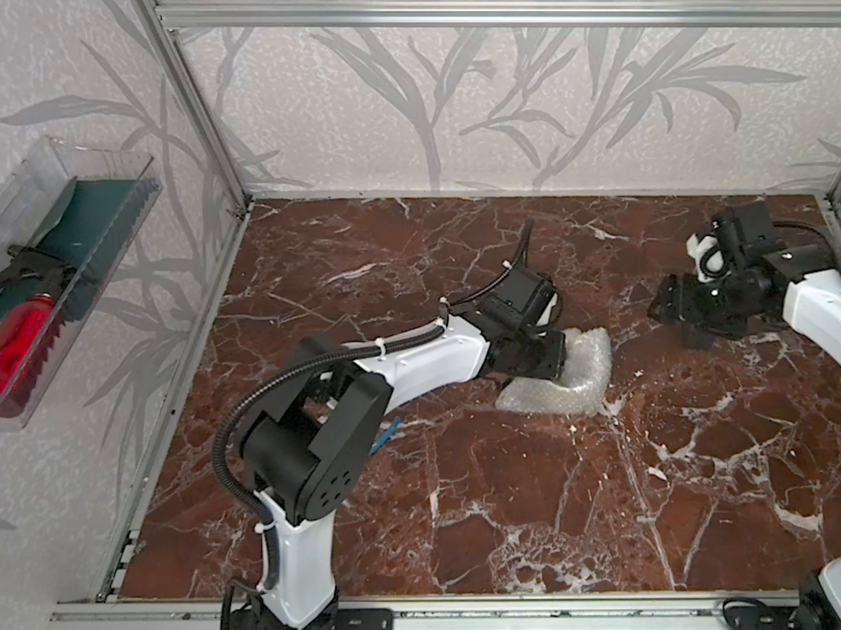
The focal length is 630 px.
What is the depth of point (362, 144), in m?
1.181
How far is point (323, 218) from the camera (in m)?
1.198
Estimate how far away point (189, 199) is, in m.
1.106
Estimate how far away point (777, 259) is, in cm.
64.6
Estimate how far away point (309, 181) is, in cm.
124.4
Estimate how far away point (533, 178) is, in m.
1.247
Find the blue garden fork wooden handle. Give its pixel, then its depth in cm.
(393, 423), 92.3 cm
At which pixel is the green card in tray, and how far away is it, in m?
(106, 220), 0.696 m
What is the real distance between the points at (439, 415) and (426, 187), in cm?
49.9
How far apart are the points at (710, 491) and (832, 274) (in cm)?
40.3
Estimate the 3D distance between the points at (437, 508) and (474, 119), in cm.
65.5
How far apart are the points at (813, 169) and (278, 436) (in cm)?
110.5
